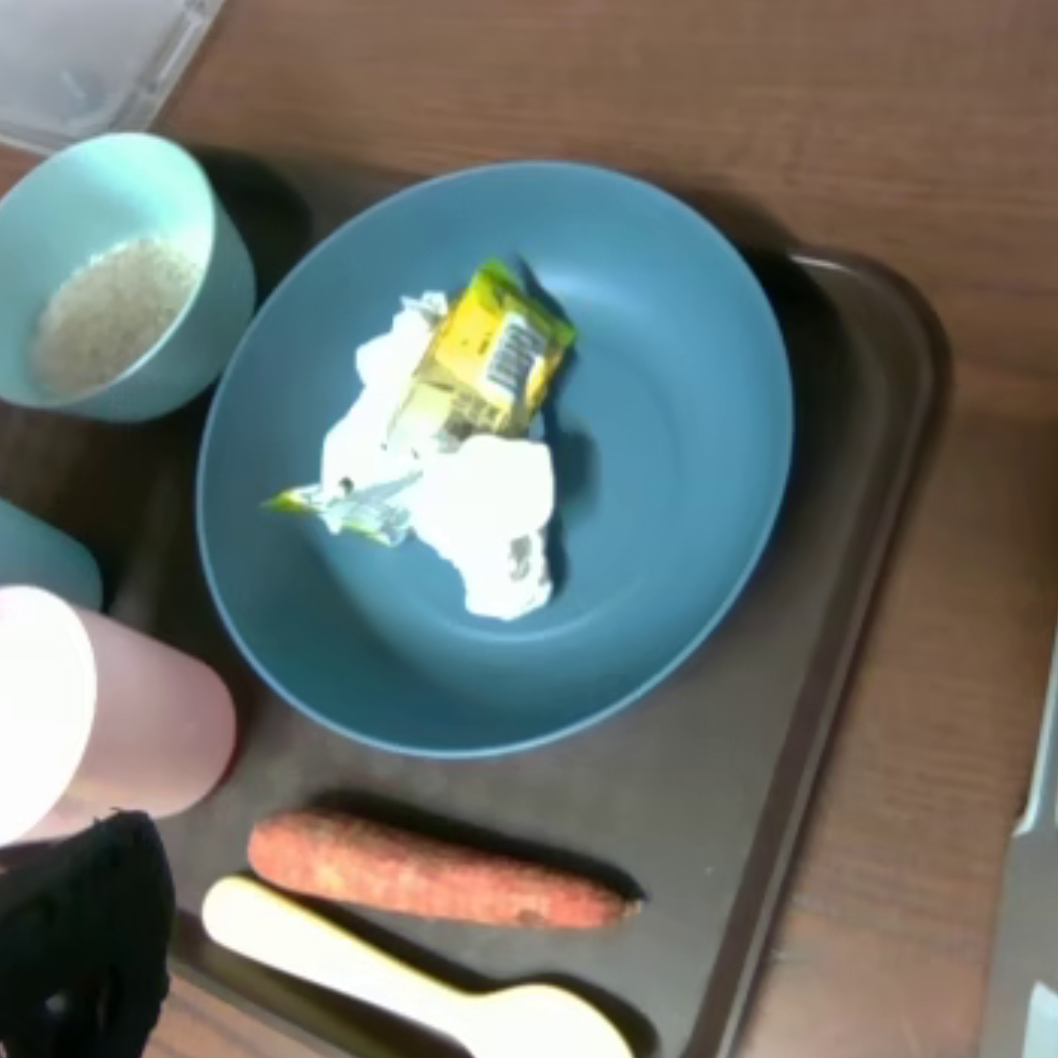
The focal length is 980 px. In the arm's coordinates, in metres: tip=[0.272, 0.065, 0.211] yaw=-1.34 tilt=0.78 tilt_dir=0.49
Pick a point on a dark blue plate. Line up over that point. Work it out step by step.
Dark blue plate: at (442, 681)
Where the gripper would land: (814, 875)
Gap right in the picture ≈ -0.119 m
Gap up in the picture ≈ 0.061 m
Picture right, in the arm's axes = (cos(yaw), sin(yaw)) = (cos(-1.34), sin(-1.34)) = (0.229, -0.973)
Picture up, in the arm's axes = (-sin(yaw), cos(yaw)) = (0.973, 0.229)
Move = gap right * picture right + gap up * picture up = -0.119 * (0.229, -0.973) + 0.061 * (0.973, 0.229) = (0.032, 0.130) m
New position = tip + move = (0.272, 0.065) + (0.032, 0.130) = (0.304, 0.195) m
Length of the move = sqrt(0.032^2 + 0.130^2) = 0.134 m
Already lined up (within 0.02 m)? 0.134 >= 0.02, so no
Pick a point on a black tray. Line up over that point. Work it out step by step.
Black tray: at (663, 796)
Where the gripper would land: (814, 875)
Gap right in the picture ≈ -0.046 m
Gap up in the picture ≈ 0.024 m
Picture right, in the arm's axes = (cos(yaw), sin(yaw)) = (cos(-1.34), sin(-1.34)) = (0.229, -0.973)
Picture up, in the arm's axes = (-sin(yaw), cos(yaw)) = (0.973, 0.229)
Move = gap right * picture right + gap up * picture up = -0.046 * (0.229, -0.973) + 0.024 * (0.973, 0.229) = (0.013, 0.050) m
New position = tip + move = (0.272, 0.065) + (0.013, 0.050) = (0.285, 0.115) m
Length of the move = sqrt(0.013^2 + 0.050^2) = 0.052 m
Already lined up (within 0.02 m)? 0.052 >= 0.02, so no
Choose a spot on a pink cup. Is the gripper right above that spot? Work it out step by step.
Pink cup: at (58, 723)
Where the gripper would land: (814, 875)
Gap right in the picture ≈ -0.207 m
Gap up in the picture ≈ 0.040 m
Picture right, in the arm's axes = (cos(yaw), sin(yaw)) = (cos(-1.34), sin(-1.34)) = (0.229, -0.973)
Picture up, in the arm's axes = (-sin(yaw), cos(yaw)) = (0.973, 0.229)
Move = gap right * picture right + gap up * picture up = -0.207 * (0.229, -0.973) + 0.040 * (0.973, 0.229) = (-0.008, 0.211) m
New position = tip + move = (0.272, 0.065) + (-0.008, 0.211) = (0.264, 0.276) m
Length of the move = sqrt((-0.008)^2 + 0.211^2) = 0.211 m
Lined up (within 0.02 m)? 0.211 >= 0.02, so no
